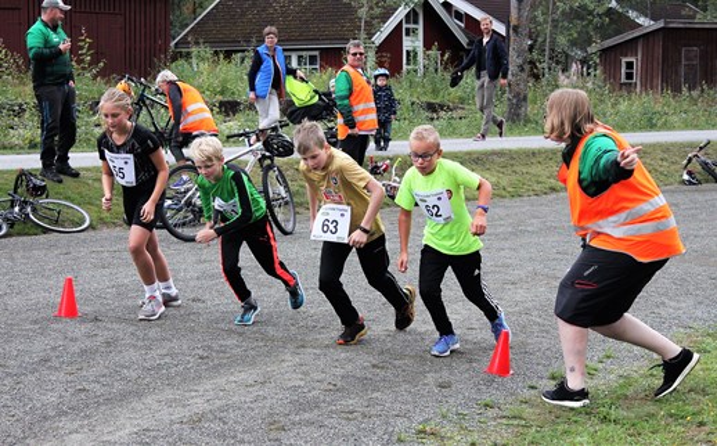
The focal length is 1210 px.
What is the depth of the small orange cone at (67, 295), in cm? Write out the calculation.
Edges: (71, 276), (61, 317)
Physical size ≈ 31.0 cm
Size in pixels = √((71 - 61)² + (317 - 276)²) = 42 px
Distance = focal length × physical size / size in pixels = 1210 × 31.0 / 42 = 893.1 cm
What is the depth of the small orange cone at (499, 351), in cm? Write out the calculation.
Edges: (508, 330), (492, 374)
Physical size ≈ 28.3 cm
Size in pixels = √((508 - 492)² + (374 - 330)²) = 47 px
Distance = focal length × physical size / size in pixels = 1210 × 28.3 / 47 = 728.6 cm
